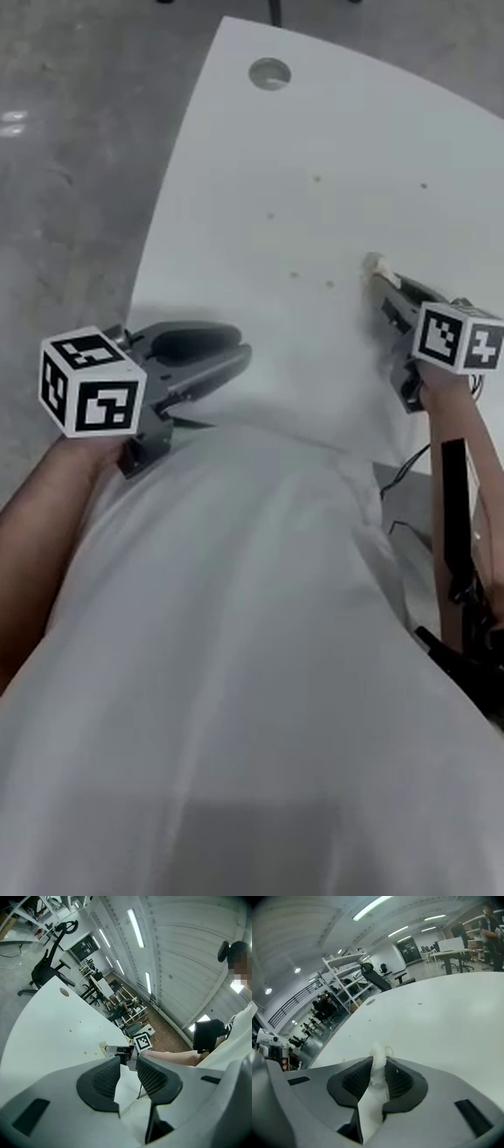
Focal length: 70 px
Prompt: The surface at (328, 999) and the surface at (391, 983): how much farther off is the second one?
Response: Just about 1.06m.

Prompt: Out of the surface at (349, 1051) and the surface at (419, 1040), which is closer in?
Response: The surface at (419, 1040).

Prompt: Can you tell me whether the surface at (320, 1040) or the surface at (420, 1063) is closer to the camera?
Response: I'd say the surface at (420, 1063).

Prompt: Please estimate how far the surface at (320, 1040) lies from the surface at (419, 1040).
Response: Best guess: 3.01m.

Prompt: From this vantage point, how far off is the surface at (339, 997)?
Response: Around 2.23m.

